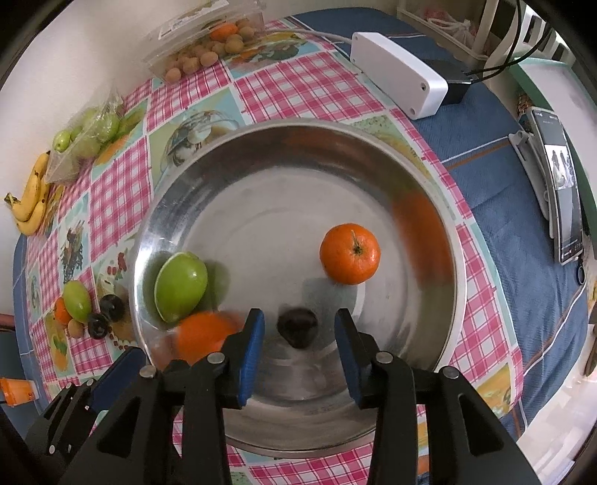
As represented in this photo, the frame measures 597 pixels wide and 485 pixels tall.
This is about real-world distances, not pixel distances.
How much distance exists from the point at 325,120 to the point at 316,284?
0.116 meters

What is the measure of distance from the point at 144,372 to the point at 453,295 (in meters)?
0.157

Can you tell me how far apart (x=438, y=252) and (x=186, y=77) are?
37.5cm

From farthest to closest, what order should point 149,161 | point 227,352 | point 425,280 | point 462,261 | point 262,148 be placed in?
point 149,161 → point 262,148 → point 425,280 → point 462,261 → point 227,352

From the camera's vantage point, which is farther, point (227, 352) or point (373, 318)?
point (373, 318)

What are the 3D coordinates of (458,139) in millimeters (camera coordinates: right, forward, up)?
(155, 158, 112)

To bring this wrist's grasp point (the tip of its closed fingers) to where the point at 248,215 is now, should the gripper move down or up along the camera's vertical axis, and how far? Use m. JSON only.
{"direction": "up", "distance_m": 0.067}

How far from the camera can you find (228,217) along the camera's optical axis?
6.75 inches

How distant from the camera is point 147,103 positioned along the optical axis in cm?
23.4

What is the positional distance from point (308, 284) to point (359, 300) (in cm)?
3.6

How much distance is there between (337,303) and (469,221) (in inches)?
4.98

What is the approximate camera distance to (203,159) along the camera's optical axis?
15.2cm

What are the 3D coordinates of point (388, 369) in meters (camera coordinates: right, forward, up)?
(0.032, 0.068, -0.039)

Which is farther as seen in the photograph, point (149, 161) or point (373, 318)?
point (149, 161)

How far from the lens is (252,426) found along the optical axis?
12.5 centimetres

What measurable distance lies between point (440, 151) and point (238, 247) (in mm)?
192

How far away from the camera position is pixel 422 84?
0.424 feet

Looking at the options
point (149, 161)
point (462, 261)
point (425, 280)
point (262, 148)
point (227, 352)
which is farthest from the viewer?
point (149, 161)

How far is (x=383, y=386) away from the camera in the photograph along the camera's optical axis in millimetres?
65

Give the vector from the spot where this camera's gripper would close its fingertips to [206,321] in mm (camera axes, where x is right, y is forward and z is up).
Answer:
(-58, 4, -4)

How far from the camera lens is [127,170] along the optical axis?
207 millimetres

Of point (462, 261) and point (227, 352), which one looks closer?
point (227, 352)

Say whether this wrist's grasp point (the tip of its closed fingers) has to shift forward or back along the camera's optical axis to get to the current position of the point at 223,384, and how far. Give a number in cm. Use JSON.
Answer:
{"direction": "back", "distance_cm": 6.3}

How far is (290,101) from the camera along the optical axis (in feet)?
0.614

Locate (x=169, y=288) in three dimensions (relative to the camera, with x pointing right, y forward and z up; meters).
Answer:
(-0.086, 0.138, -0.022)

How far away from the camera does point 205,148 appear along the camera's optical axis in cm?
15.0

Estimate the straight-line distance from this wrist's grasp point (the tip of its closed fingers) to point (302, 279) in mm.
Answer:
35
